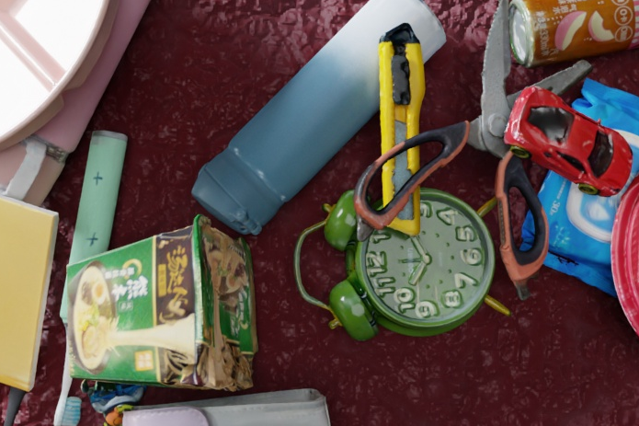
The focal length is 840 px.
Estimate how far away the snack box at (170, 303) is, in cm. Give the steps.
Opposite edges: (61, 305), (254, 305)
Actual size across the view ≈ 13.6 cm
Apparent size = 254 - 61 = 193 px
Depth = focal length × actual size / apparent size = 840 × 13.6 / 193 = 59.2 cm
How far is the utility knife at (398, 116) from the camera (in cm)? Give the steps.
Opposite edges: (401, 24), (405, 234)
Actual size across the view ≈ 15.0 cm
Apparent size = √((405 - 401)² + (234 - 24)²) = 210 px
Depth = focal length × actual size / apparent size = 840 × 15.0 / 210 = 60.0 cm
